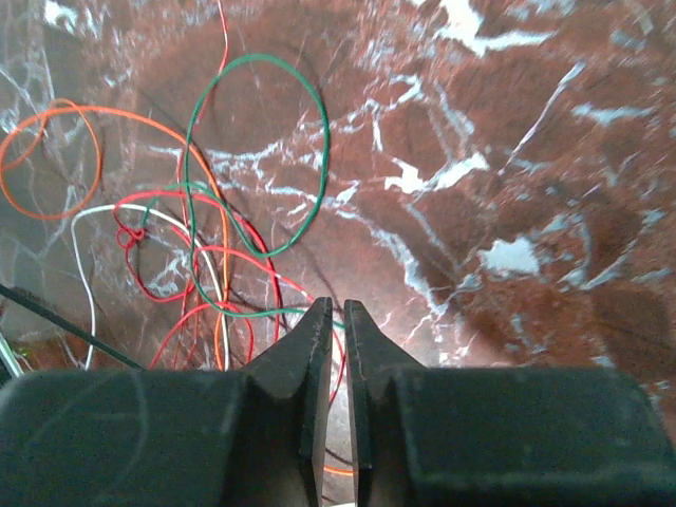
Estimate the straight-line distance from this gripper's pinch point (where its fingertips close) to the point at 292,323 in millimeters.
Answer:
62

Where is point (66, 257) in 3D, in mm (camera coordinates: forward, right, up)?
(321, -215, 0)

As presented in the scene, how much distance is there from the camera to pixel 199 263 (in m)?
0.240

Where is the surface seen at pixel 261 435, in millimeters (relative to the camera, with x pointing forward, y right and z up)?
(42, -8, -18)

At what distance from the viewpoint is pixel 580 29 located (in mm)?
138

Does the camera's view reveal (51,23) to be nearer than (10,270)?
Yes

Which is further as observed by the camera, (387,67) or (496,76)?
(387,67)

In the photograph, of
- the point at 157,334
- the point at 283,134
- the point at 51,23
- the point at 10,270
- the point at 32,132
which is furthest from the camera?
the point at 10,270

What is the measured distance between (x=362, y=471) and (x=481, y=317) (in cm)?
10.8

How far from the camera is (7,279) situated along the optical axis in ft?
1.238

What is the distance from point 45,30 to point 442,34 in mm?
331

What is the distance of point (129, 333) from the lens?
280 millimetres

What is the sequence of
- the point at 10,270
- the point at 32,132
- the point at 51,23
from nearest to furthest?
the point at 51,23 → the point at 32,132 → the point at 10,270

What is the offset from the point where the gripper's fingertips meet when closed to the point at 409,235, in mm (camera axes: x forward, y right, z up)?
(24, 34, 27)

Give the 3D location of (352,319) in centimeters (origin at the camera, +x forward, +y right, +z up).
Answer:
(11.8, 0.3, -1.8)

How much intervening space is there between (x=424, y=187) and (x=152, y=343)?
20.2 cm

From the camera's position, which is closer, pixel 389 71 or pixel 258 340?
pixel 389 71

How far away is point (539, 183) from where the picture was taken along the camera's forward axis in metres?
0.147

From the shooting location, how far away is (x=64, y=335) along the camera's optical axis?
326 mm

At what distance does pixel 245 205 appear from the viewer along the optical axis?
0.220m

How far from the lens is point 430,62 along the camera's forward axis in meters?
0.166

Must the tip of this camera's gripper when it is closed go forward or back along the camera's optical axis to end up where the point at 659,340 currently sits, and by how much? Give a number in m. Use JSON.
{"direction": "back", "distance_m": 0.019}

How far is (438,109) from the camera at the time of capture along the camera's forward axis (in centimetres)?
16.4

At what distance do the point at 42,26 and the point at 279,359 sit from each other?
387 millimetres

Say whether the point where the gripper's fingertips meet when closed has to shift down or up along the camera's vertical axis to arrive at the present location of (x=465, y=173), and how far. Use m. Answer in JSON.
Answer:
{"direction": "up", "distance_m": 0.050}

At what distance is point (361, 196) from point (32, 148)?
0.319 meters

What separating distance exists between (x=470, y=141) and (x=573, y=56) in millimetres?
42
